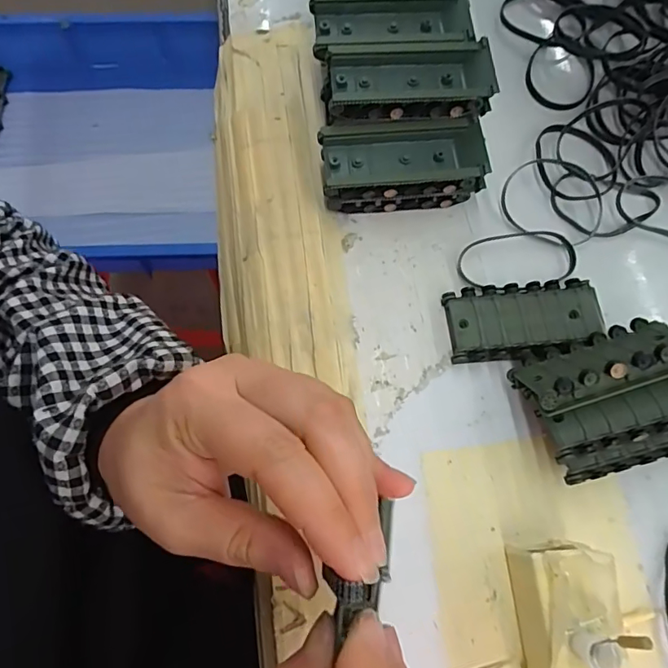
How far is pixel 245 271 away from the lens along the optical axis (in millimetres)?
306

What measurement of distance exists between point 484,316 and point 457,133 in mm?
117

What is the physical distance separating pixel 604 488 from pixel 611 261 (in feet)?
0.47

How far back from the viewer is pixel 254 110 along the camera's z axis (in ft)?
1.12

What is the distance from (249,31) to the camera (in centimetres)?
37.3

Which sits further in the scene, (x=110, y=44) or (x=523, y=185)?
(x=110, y=44)

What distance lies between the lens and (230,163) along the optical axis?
0.34 m

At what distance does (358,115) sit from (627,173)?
0.19 metres

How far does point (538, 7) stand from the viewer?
1.322 ft

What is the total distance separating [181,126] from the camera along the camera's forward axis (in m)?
0.68

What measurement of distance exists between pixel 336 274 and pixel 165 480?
0.17 meters

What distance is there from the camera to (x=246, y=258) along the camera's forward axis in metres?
0.31

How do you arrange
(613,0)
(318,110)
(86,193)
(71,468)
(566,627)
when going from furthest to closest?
1. (86,193)
2. (613,0)
3. (318,110)
4. (566,627)
5. (71,468)

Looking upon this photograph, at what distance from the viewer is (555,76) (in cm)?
39.5

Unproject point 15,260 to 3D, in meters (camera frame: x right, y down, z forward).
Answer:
(-0.186, -0.043, 0.281)

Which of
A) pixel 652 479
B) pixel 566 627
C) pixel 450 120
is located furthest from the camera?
pixel 450 120

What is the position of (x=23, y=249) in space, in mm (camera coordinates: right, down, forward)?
(-188, -51, 293)

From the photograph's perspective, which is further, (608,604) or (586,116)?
(586,116)

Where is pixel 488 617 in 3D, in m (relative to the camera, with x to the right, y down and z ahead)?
(0.078, 0.145, 0.257)

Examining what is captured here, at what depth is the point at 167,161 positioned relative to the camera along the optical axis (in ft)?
2.18

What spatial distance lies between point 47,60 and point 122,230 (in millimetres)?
291

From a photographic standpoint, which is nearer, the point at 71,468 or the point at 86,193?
the point at 71,468

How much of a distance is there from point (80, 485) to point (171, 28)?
2.214 feet
